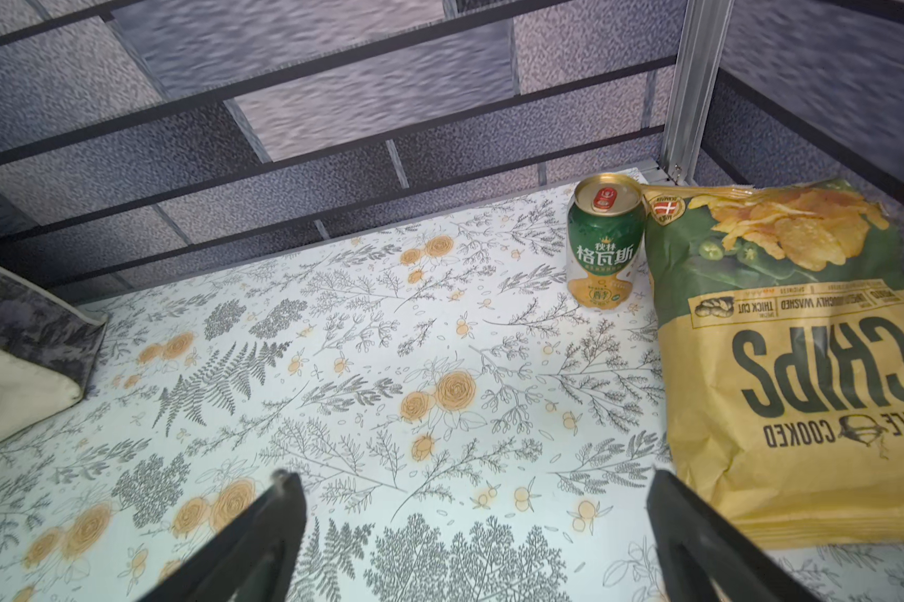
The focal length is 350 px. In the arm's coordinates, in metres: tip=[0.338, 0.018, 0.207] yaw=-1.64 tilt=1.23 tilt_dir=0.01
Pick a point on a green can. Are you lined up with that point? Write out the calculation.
Green can: pixel (606, 250)
Where the gripper would land, going straight down: (535, 588)
Offset right in the image ≈ 0.089 m
Offset up in the image ≈ 0.201 m
Image right, in the arm's axes = (cos(yaw), sin(yaw)) = (cos(-1.64), sin(-1.64)) = (-0.069, -0.998)
Image up, in the arm's axes = (-sin(yaw), cos(yaw)) = (0.998, -0.069)
Move = offset right × image right + offset up × image up = 0.089 × (-0.069, -0.998) + 0.201 × (0.998, -0.069) = (0.194, -0.103) m
Goal = tip + move = (0.338, 0.018) + (0.194, -0.103) = (0.532, -0.085) m
Distance to move = √(0.194² + (-0.103)²) = 0.220 m
Lined up (within 0.02 m)? 0.220 ≥ 0.02, so no
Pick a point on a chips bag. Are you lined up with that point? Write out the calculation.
Chips bag: pixel (809, 354)
Where the gripper would land, going straight down: (535, 588)
Offset right in the image ≈ 0.199 m
Offset up in the image ≈ 0.107 m
Image right, in the arm's axes = (cos(yaw), sin(yaw)) = (cos(-1.64), sin(-1.64)) = (-0.069, -0.998)
Image up, in the arm's axes = (-sin(yaw), cos(yaw)) = (0.998, -0.069)
Move = offset right × image right + offset up × image up = 0.199 × (-0.069, -0.998) + 0.107 × (0.998, -0.069) = (0.093, -0.206) m
Goal = tip + move = (0.338, 0.018) + (0.093, -0.206) = (0.431, -0.188) m
Distance to move = √(0.093² + (-0.206)²) = 0.226 m
Lined up (within 0.02 m)? 0.226 ≥ 0.02, so no
